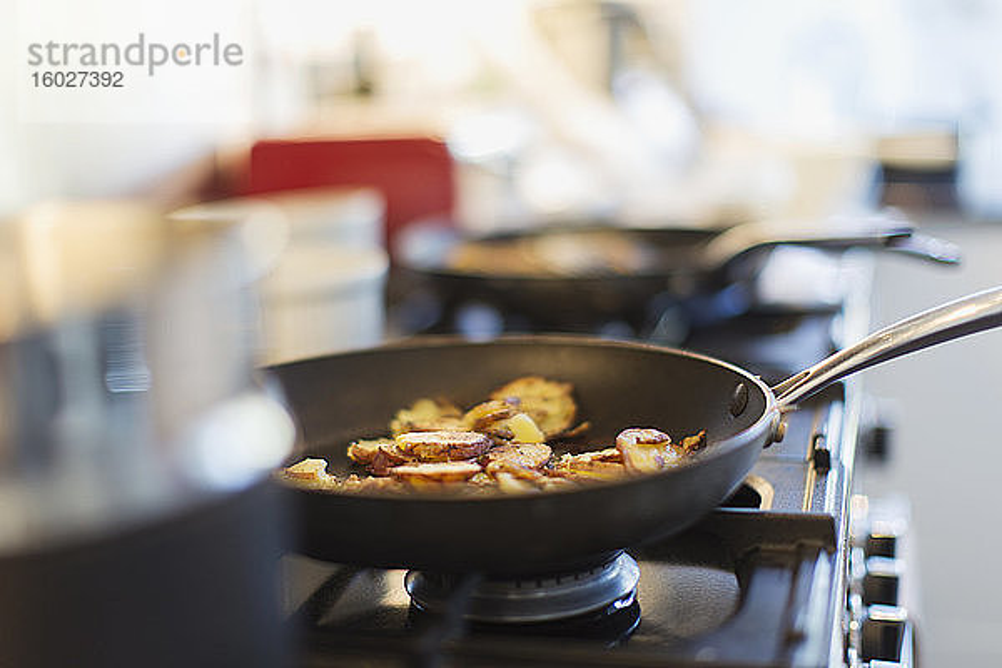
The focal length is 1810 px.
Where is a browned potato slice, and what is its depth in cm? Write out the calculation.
Location: (443, 445)
Endpoints: (396, 445), (490, 445)
Apparent size = 490 - 396 = 94 px
True size: about 5.0 cm
Distance from the camera = focal length * true size / apparent size = 1810 * 5.0 / 94 = 96.3 cm
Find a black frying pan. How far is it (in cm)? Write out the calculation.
Location: (627, 281)
Endpoints: (406, 281), (947, 246)
Apparent size = sqrt((947 - 406)^2 + (281 - 246)^2) = 542 px
True size: about 41.7 cm
Distance from the camera = focal length * true size / apparent size = 1810 * 41.7 / 542 = 139.3 cm
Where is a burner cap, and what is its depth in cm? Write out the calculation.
Location: (531, 593)
Endpoints: (411, 598), (635, 587)
Apparent size = sqrt((635 - 411)^2 + (598 - 587)^2) = 224 px
True size: about 10.9 cm
Distance from the camera = focal length * true size / apparent size = 1810 * 10.9 / 224 = 88.1 cm
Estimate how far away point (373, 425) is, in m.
1.080
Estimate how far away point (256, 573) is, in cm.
66.0
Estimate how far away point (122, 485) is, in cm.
63.8
